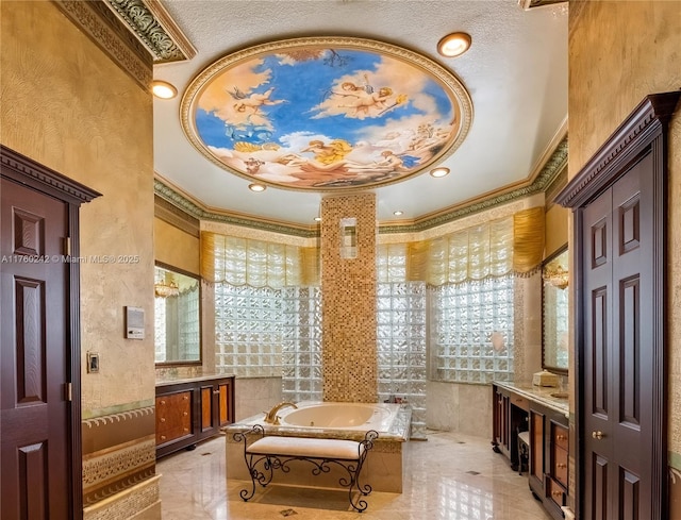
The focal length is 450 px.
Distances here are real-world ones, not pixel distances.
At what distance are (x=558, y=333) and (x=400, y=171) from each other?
223cm

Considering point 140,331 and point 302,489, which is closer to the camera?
point 140,331

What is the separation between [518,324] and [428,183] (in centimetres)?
190

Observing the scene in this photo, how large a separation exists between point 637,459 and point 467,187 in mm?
3961

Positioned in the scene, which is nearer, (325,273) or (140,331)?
(140,331)

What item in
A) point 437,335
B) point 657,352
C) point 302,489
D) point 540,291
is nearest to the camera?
point 657,352

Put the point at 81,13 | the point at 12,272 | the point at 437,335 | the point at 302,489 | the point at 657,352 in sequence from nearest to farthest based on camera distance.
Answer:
the point at 657,352 → the point at 12,272 → the point at 81,13 → the point at 302,489 → the point at 437,335

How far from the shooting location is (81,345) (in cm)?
203

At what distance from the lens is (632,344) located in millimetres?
1639

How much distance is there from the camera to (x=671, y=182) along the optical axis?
1373 millimetres

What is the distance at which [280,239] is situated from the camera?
6.73 m

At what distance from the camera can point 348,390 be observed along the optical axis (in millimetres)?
5215

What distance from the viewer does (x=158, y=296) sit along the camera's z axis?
503 centimetres

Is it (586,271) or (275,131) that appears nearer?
(586,271)

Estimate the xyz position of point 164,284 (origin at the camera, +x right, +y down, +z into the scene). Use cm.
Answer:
(-200, 28, 510)

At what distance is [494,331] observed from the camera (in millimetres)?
5504

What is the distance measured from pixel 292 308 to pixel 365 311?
1455 millimetres

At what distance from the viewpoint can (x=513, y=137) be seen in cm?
380

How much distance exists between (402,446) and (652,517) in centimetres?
244

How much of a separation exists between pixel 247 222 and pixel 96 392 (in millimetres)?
4406

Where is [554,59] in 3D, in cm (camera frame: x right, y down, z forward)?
(128, -120, 267)

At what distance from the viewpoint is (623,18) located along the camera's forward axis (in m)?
1.70

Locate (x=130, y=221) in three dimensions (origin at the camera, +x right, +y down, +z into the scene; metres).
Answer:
(-1.13, -0.21, 2.41)
